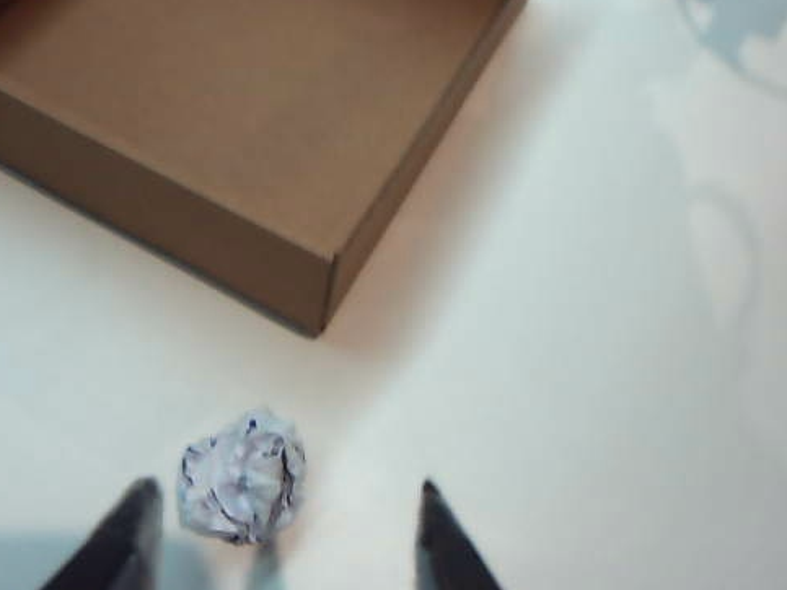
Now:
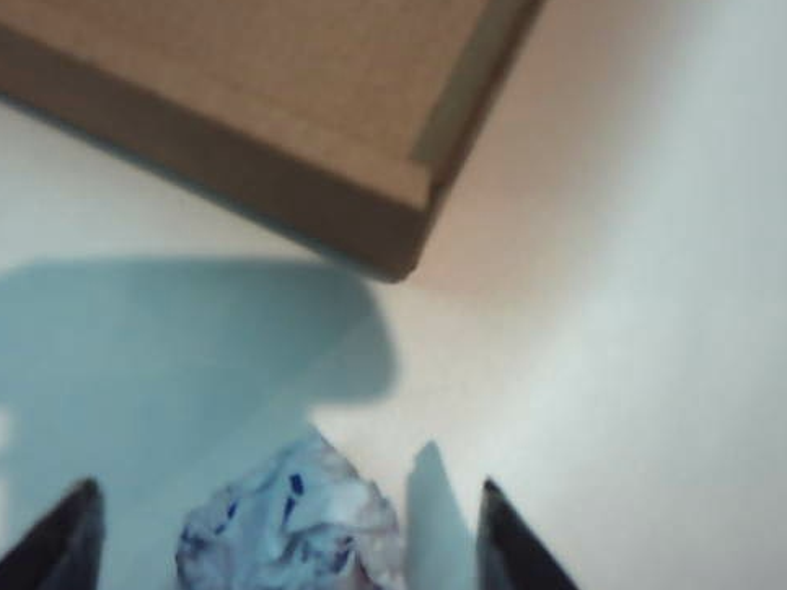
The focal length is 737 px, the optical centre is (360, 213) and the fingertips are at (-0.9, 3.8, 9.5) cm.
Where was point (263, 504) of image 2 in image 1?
[232, 440]
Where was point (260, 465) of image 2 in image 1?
[229, 424]
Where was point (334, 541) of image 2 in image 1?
[273, 442]
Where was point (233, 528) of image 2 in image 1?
[215, 450]
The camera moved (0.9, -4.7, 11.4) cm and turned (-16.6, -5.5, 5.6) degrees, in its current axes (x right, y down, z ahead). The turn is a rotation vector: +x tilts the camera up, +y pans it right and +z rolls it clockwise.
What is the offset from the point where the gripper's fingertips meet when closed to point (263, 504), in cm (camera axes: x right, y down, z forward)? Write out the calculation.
Match in image 1: (232, 440)
Lens distortion: small
Corrected for the turn = (232, 440) rotated by (16.6, 5.5, -5.6) degrees = (320, 226)
Disparity in y = 226 - 504 = -278 px
Pixels from centre = 226 - 213 = 13 px
Depth = (focal length * move down - pixels from centre * move ahead) / disparity = (737 * (-4.7) - 13 * 11.4) / (-278) = (-3463.9 - 148.2) / (-278) = -3612.1 / (-278) = 13.0 cm
Right of the camera = (x - centre x) * depth / focal length = (263 - 360) * 13.0 / 737 = -1.7 cm
Down from the camera = (y - centre y) * depth / focal length = (504 - 213) * 13.0 / 737 = 5.1 cm
From the fingertips = (right, down, depth) - fingertips = (-1.7, 5.1, 13.0) - (-0.9, 3.8, 9.5) = (-0.8, 1.3, 3.5) cm
Between the fingers? no
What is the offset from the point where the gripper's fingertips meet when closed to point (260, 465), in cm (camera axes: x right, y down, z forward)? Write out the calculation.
Match in image 1: (229, 424)
Lens distortion: small
Corrected for the turn = (229, 424) rotated by (16.6, 5.5, -5.6) degrees = (315, 212)
Disparity in y = 212 - 465 = -253 px
Pixels from centre = 212 - 213 = -1 px
Depth = (focal length * move down - pixels from centre * move ahead) / disparity = (737 * (-4.7) - (-1) * 11.4) / (-253) = (-3463.9 - (-11.4)) / (-253) = -3452.5 / (-253) = 13.6 cm
Right of the camera = (x - centre x) * depth / focal length = (260 - 360) * 13.6 / 737 = -1.8 cm
Down from the camera = (y - centre y) * depth / focal length = (465 - 213) * 13.6 / 737 = 4.7 cm
From the fingertips = (right, down, depth) - fingertips = (-1.8, 4.7, 13.6) - (-0.9, 3.8, 9.5) = (-0.9, 0.9, 4.1) cm
Between the fingers? no
